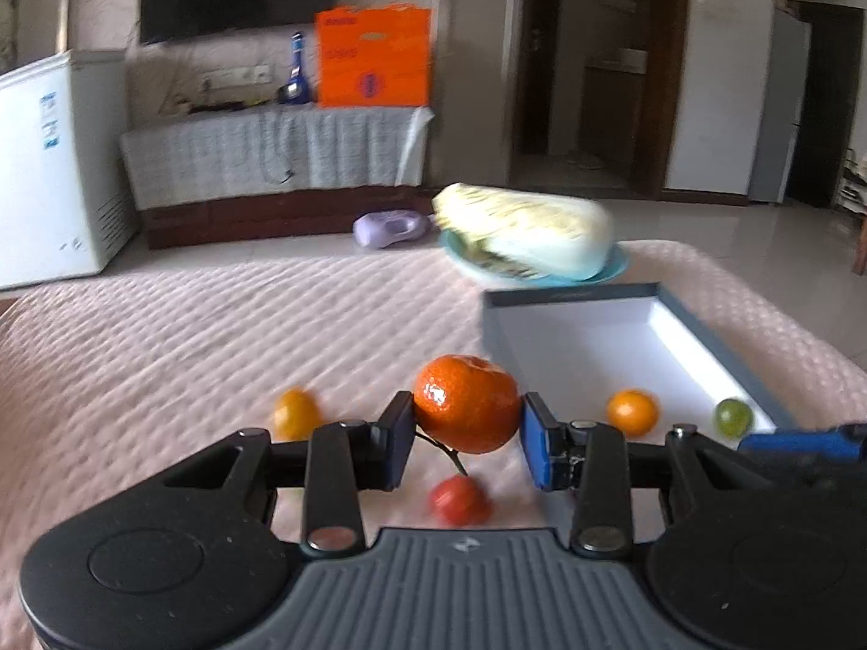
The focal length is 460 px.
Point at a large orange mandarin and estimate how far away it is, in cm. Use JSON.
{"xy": [468, 402], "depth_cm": 13.6}
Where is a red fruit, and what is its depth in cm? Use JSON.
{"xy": [457, 499], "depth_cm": 21.4}
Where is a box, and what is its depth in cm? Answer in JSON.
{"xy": [372, 52], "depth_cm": 144.5}
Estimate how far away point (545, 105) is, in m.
3.301
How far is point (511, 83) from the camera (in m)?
2.022
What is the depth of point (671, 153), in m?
2.457
